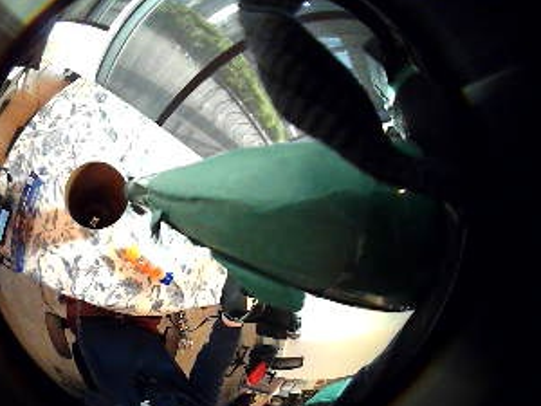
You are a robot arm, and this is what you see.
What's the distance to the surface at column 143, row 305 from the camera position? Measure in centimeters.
The surface at column 143, row 305 sits about 26.3cm away.

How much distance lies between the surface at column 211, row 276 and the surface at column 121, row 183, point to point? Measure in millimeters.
About 624mm.

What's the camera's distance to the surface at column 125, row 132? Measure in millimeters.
It's about 299mm away.

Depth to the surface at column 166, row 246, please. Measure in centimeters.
That's 42.1cm.

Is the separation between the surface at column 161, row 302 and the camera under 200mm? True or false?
false

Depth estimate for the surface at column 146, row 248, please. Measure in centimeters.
Somewhere near 34.3cm.

